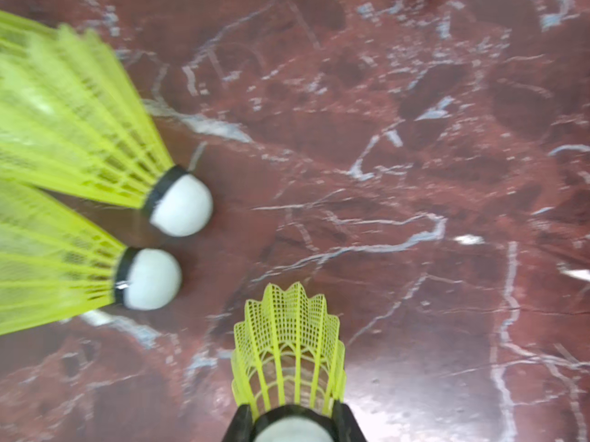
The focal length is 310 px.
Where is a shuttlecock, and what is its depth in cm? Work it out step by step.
Position in the image: (24, 266)
Opposite edges: (28, 187), (52, 321)
Size in the image = sqrt((52 - 28)^2 + (321 - 187)^2) = 136 px
Real size: about 5.4 cm
Distance from the camera = focal length * real size / size in the image = 310 * 5.4 / 136 = 12.3 cm
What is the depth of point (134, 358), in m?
0.157
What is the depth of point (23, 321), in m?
0.123
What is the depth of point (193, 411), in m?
0.154
